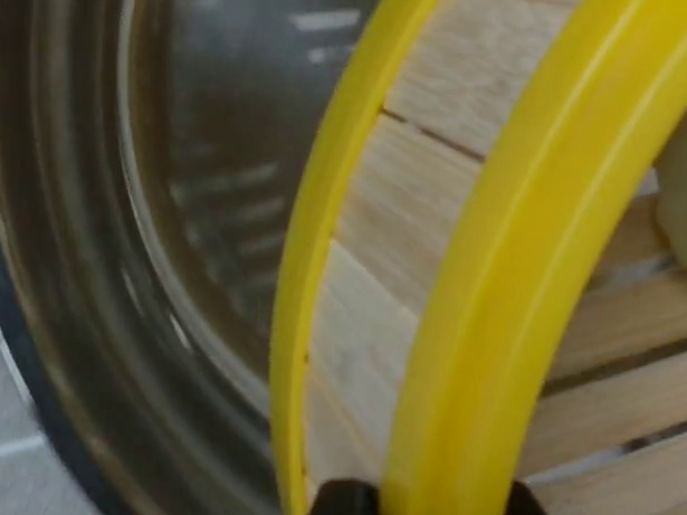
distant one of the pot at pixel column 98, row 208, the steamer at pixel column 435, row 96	the pot
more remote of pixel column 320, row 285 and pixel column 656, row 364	pixel column 656, row 364
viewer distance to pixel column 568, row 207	80 millimetres
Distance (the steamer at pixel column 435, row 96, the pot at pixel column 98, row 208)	137 millimetres
